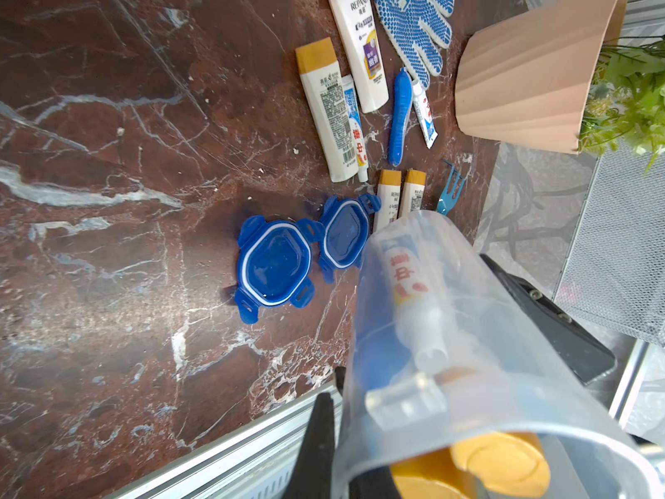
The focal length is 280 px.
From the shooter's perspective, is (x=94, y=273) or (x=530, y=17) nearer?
(x=94, y=273)

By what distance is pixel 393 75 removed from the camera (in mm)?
346

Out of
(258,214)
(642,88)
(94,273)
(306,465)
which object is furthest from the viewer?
(642,88)

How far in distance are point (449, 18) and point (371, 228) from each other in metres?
0.315

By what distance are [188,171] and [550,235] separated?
81.2 centimetres

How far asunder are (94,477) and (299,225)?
0.254 meters

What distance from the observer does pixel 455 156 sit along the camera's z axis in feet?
1.744

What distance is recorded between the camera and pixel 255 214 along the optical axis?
266mm

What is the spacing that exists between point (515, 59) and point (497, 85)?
0.112ft

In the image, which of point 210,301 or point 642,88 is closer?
point 210,301

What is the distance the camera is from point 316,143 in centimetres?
29.3

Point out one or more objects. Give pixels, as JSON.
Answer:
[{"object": "toothpaste tube", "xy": [405, 277]}]

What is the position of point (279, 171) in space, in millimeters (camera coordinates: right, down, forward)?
(-50, -70, 272)

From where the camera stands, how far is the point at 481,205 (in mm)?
704

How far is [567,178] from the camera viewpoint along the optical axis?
659 millimetres

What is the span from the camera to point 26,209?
0.541ft

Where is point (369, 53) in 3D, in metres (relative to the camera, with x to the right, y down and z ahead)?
(0.038, -0.184, 0.277)

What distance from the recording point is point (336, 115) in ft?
0.880
